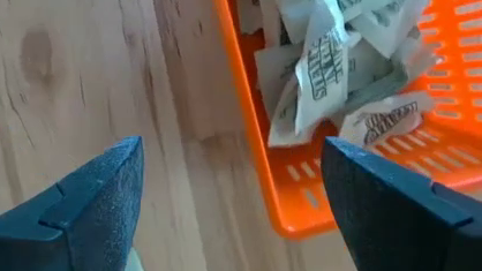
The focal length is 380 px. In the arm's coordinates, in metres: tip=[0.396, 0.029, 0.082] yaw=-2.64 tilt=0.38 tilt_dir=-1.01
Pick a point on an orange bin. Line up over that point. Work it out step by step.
Orange bin: pixel (473, 125)
Spot straight below the gripper: (226, 124)
Gap right in the image ≈ 0.112 m
Gap up in the image ≈ 0.002 m
Image right, in the arm's axes = (cos(yaw), sin(yaw)) = (cos(-2.64), sin(-2.64)) = (-0.877, -0.481)
Image up, in the arm's axes = (-sin(yaw), cos(yaw)) = (0.481, -0.877)
Move = gap right * image right + gap up * image up = 0.112 * (-0.877, -0.481) + 0.002 * (0.481, -0.877) = (-0.097, -0.056) m
Goal = tip + move = (0.396, 0.029) + (-0.097, -0.056) = (0.299, -0.027) m
Distance to move = sqrt((-0.097)^2 + (-0.056)^2) = 0.112 m
Lined up already (within 0.02 m)? 0.112 >= 0.02, so no
